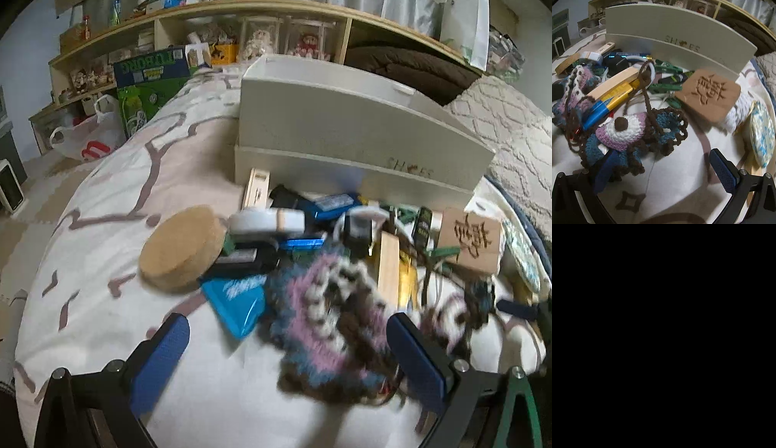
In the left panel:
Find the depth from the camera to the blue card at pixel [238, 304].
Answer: 13.7 cm.
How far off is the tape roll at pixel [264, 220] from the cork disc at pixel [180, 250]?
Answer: 5.9 cm.
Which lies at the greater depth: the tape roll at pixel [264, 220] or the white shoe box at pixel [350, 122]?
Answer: The white shoe box.
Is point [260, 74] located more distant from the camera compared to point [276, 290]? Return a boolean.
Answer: True
